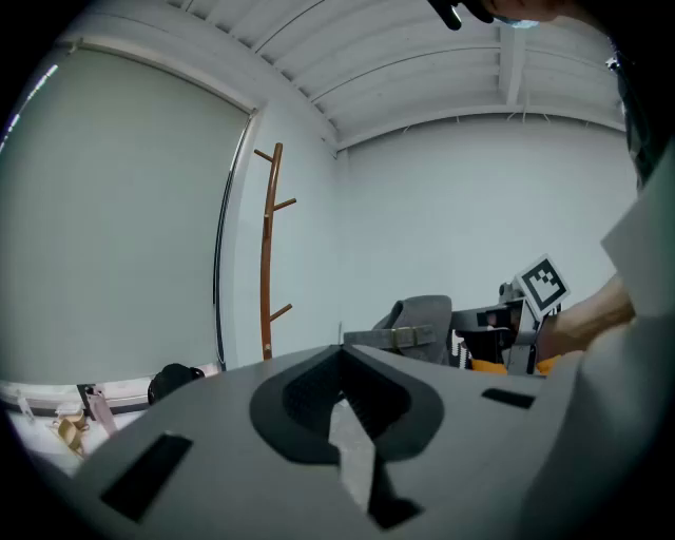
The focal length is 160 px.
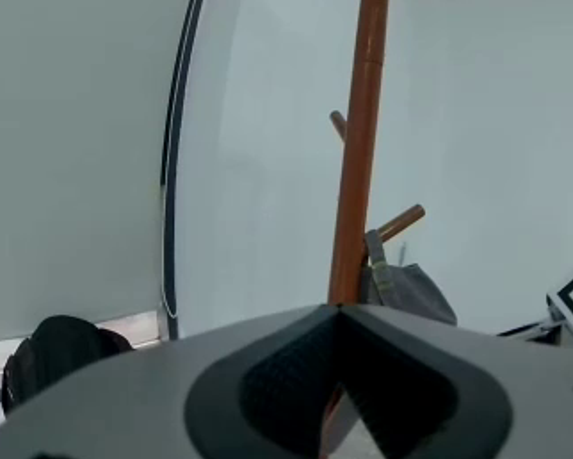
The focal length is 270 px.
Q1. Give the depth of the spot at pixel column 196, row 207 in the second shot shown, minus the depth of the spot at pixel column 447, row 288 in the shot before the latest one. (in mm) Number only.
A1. -445

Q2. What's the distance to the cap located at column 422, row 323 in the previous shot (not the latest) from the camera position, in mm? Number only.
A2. 157

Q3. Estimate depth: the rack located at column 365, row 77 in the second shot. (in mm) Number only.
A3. 230

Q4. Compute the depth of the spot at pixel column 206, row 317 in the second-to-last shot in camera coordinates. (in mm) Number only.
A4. 756

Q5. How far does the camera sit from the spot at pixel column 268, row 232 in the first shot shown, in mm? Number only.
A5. 477

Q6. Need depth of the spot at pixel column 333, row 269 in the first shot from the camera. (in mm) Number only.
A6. 1417

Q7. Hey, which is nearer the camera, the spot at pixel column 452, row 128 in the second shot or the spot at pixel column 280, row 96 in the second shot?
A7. spot at pixel column 280, row 96 in the second shot

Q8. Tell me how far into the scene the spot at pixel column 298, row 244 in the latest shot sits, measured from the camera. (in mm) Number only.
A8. 759

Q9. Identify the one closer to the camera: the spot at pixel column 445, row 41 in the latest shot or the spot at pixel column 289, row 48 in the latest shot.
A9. spot at pixel column 289, row 48 in the latest shot

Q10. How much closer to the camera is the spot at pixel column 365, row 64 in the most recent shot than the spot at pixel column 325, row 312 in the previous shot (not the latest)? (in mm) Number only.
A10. 1075

